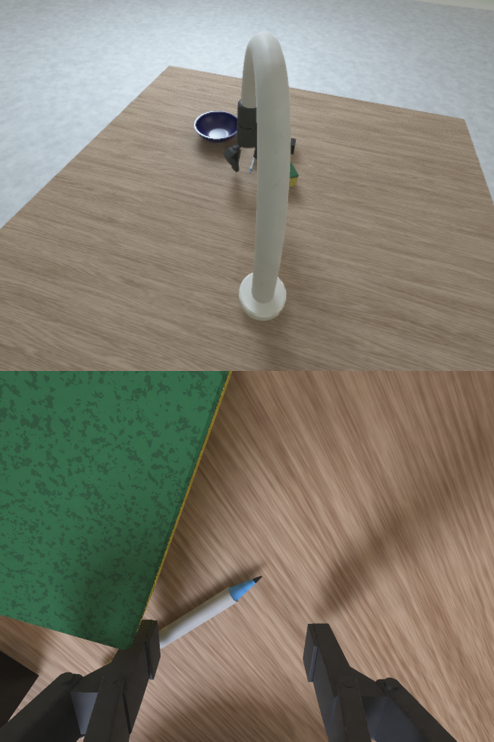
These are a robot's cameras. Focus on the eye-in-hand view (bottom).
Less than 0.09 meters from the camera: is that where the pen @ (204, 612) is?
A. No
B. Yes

A

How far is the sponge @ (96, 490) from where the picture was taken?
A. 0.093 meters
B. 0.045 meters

A

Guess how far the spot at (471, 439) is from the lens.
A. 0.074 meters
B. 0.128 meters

B

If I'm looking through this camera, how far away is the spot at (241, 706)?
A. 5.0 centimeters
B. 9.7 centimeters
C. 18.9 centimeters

C

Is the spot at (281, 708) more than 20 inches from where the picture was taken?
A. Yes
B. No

B

